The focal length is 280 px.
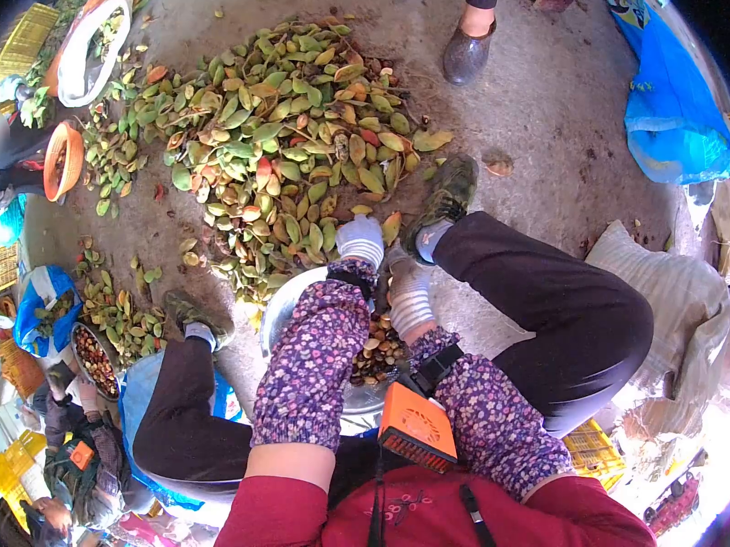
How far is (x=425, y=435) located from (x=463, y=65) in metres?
0.665

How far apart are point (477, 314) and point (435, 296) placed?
11.9 cm

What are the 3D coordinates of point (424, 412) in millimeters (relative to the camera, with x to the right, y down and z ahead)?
(70, 159, 289)

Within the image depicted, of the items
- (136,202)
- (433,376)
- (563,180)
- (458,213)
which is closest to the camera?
(433,376)

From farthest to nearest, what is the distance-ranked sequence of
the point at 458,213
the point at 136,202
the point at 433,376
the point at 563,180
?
the point at 136,202 > the point at 563,180 > the point at 458,213 > the point at 433,376

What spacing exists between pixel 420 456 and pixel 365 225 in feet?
1.236

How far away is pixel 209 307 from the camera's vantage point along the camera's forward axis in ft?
2.179

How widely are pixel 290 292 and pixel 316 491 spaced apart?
0.388 m

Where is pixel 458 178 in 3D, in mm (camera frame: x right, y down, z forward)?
(187, -190, 514)

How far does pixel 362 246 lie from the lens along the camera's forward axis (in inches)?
18.31

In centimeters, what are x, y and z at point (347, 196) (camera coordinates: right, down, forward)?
(-3.5, -16.1, 57.5)

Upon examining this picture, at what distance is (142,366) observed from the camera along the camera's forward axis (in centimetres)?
56.7

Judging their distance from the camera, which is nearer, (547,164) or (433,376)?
(433,376)

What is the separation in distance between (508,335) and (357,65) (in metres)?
0.708

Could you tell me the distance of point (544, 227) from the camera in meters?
0.575

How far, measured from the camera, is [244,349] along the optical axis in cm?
68.9

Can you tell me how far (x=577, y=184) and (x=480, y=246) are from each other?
0.431 m

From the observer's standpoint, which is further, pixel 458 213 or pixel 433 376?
pixel 458 213

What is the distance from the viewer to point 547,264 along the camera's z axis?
0.311 metres

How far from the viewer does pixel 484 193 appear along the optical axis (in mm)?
563

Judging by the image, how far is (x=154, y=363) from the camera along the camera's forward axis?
587 mm

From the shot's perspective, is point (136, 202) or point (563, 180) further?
point (136, 202)

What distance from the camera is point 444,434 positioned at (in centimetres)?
26.3
